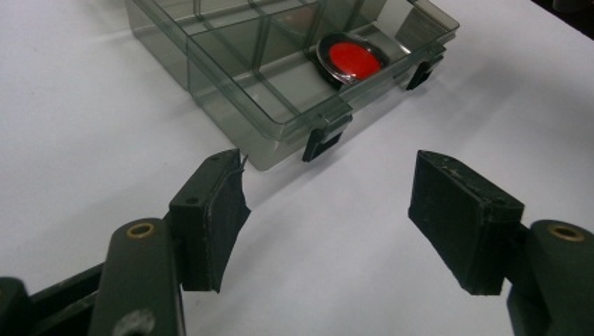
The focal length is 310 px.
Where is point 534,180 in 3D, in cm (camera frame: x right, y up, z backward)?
(17.7, -1.0, -22.4)

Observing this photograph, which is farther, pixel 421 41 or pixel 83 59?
pixel 421 41

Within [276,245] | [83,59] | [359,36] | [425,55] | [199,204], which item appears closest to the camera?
[199,204]

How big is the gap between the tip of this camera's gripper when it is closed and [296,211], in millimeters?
50

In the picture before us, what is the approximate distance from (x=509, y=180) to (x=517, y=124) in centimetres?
7.2

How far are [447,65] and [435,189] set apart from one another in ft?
0.813

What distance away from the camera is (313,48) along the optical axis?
229mm

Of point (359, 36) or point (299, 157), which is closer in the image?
point (299, 157)

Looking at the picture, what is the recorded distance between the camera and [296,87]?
20.3 cm

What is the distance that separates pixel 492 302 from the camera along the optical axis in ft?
0.528

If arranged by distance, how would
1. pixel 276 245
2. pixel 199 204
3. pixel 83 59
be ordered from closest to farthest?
pixel 199 204 < pixel 276 245 < pixel 83 59

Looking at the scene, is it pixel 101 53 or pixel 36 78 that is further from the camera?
pixel 101 53

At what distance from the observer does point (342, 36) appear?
233mm

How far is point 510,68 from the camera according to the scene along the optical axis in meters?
0.308

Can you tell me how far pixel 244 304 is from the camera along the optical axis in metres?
0.127

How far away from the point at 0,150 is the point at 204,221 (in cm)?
12.9

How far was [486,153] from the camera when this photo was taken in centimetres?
22.6

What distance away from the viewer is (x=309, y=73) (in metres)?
0.214

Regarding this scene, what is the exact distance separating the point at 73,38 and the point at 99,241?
126 millimetres

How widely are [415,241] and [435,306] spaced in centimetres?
3.3

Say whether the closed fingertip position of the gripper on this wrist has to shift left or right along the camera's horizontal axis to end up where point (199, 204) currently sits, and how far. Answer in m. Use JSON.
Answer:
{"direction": "left", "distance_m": 0.031}

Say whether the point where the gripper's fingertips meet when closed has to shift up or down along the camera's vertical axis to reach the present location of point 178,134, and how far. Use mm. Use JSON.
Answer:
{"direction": "up", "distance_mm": 19}

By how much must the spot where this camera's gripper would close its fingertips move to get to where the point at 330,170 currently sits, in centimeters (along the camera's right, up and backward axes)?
(0.9, 0.1, -6.5)

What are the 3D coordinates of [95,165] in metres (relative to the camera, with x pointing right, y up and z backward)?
(-0.093, 0.001, -0.139)

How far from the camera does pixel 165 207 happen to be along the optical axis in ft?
0.453

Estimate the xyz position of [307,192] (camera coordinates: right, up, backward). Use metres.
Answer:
(0.006, -0.013, -0.164)

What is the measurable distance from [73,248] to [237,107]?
8.7 centimetres
